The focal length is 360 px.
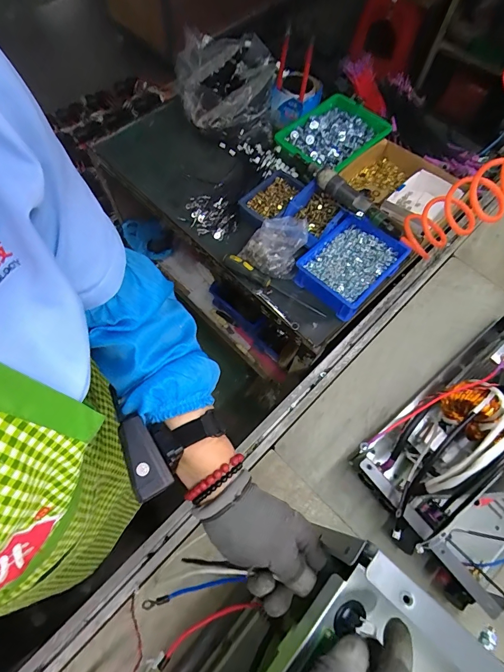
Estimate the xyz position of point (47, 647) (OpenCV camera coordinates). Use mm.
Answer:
(-293, 446, 517)

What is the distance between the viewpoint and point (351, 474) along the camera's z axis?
0.617 m

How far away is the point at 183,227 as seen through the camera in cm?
79.3

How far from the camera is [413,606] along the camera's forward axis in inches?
8.91

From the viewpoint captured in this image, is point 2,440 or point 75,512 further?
point 75,512

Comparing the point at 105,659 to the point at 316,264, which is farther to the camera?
the point at 316,264

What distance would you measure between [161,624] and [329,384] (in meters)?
0.454

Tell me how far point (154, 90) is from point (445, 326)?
5.816ft

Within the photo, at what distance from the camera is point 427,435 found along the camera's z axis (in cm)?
55.4

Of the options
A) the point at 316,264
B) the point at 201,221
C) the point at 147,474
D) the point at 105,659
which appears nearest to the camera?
the point at 147,474

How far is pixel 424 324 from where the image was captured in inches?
29.66

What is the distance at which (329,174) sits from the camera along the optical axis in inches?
29.25

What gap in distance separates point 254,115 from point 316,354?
593mm

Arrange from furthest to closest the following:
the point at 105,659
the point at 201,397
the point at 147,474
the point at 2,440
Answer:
the point at 105,659 > the point at 201,397 > the point at 147,474 > the point at 2,440

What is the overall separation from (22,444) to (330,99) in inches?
42.19

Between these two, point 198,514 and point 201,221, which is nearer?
point 198,514

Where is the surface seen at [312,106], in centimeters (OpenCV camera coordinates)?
(15.1, -57.1, 90.0)

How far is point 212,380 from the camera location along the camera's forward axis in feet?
1.180

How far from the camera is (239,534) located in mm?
315

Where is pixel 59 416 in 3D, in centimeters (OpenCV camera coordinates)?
(-12.3, 5.1, 23.1)

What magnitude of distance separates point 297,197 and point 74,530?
0.718 m

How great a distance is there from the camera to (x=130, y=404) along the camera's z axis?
1.091 ft

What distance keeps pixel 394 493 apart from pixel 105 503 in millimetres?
422
